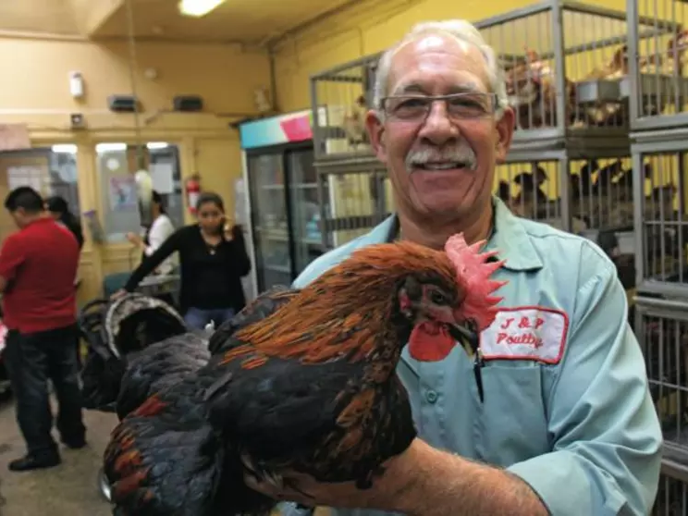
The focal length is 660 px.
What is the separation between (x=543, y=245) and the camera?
49.4 inches

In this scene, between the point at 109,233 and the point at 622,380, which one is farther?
the point at 109,233

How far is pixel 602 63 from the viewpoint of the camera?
113 inches

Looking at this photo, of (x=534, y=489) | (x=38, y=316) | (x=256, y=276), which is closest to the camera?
(x=534, y=489)

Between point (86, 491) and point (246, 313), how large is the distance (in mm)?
3433

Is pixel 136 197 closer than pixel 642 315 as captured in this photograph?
No

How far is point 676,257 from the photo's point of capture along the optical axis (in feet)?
7.39

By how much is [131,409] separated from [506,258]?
79cm

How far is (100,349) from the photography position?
8.74 ft

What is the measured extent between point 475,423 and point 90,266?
6.85 metres

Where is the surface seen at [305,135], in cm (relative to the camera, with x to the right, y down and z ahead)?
(-34, -108, 577)

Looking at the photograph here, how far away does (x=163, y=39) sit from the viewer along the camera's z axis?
7478mm

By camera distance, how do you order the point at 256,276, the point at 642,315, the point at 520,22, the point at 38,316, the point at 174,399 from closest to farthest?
1. the point at 174,399
2. the point at 642,315
3. the point at 520,22
4. the point at 38,316
5. the point at 256,276

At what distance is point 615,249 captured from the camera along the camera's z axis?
2515 millimetres

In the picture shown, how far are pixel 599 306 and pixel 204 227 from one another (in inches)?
148

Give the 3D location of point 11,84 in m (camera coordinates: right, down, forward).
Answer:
(-3.47, -1.81, 6.86)

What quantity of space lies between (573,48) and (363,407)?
100 inches

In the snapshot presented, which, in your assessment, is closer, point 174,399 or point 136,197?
point 174,399

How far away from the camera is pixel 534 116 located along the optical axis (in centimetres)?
254

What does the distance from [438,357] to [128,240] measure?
7038mm

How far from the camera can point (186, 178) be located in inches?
307

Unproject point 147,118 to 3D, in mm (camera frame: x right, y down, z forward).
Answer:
(-2244, -1589, 7494)

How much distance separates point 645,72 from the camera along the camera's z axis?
220cm
